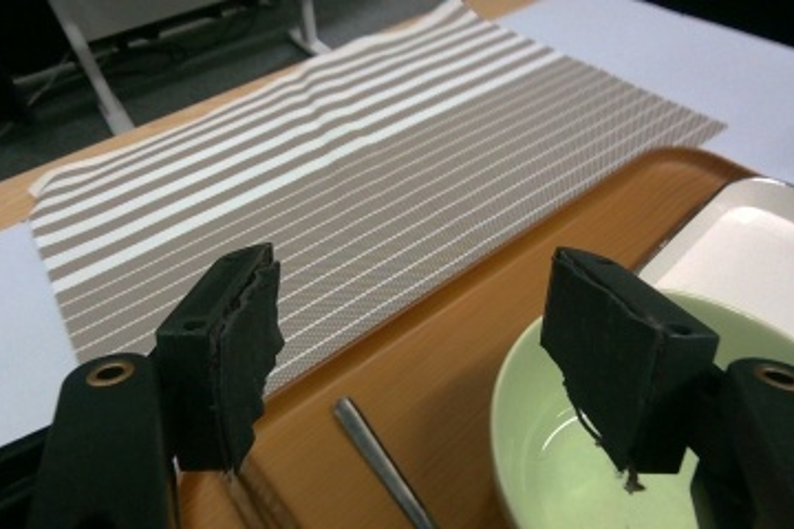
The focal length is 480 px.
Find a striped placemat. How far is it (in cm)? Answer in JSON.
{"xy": [393, 159], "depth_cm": 35.0}
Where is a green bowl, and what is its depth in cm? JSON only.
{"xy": [561, 481], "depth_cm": 20.0}
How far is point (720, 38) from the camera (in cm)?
44.3
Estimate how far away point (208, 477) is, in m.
0.206
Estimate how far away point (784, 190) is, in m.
0.286
